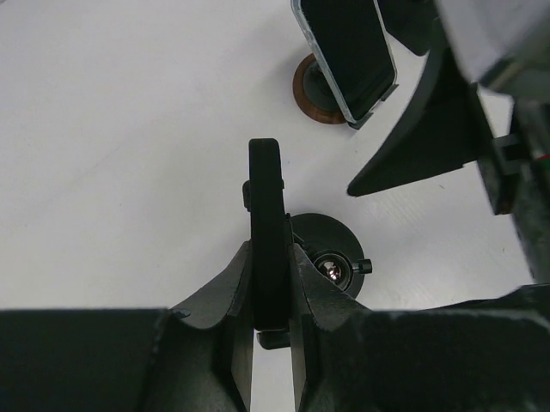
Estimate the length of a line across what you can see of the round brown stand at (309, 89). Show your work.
True size ≈ 7.7 cm
Edges: (298, 66), (327, 124)
Size in pixels = √((327 − 298)² + (124 − 66)²) = 65 px
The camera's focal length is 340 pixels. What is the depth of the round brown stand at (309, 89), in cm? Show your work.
Depth = focal length × true size ÷ size in pixels = 340 × 7.7 ÷ 65 = 40.3 cm
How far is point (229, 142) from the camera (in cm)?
38.8
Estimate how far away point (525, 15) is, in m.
0.067
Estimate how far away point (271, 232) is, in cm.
12.6
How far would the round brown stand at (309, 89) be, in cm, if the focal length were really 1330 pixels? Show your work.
Depth = focal length × true size ÷ size in pixels = 1330 × 7.7 ÷ 65 = 157.6 cm
